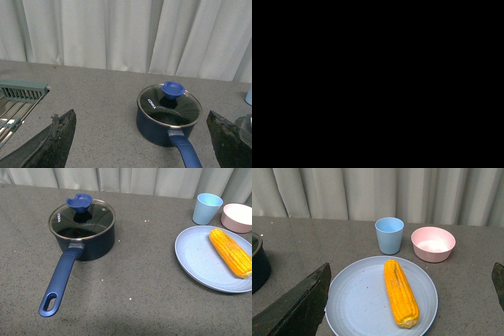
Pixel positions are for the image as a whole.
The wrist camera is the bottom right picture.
the corn @ (401, 293) span across: 1.9 in
the plate @ (357, 304) observed depth: 16.0 in
depth of the corn @ (401, 293): 14.7 in
